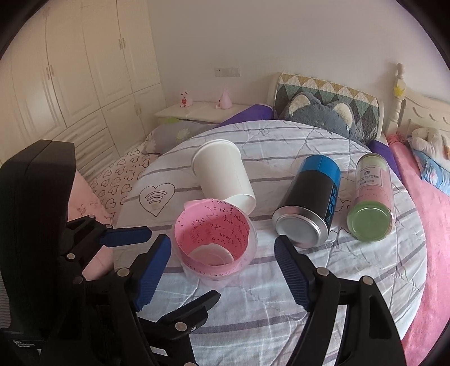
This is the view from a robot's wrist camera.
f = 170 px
gripper opening for the pink cup @ column 216, row 243 ... 71 mm.
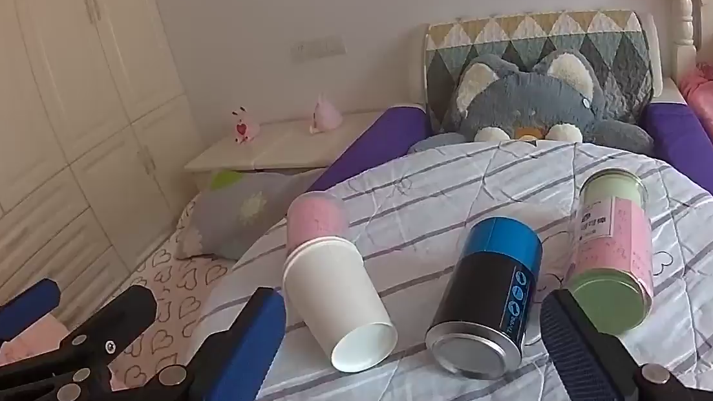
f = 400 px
gripper opening for the blue-and-black can @ column 477, row 330 ... 58 mm.
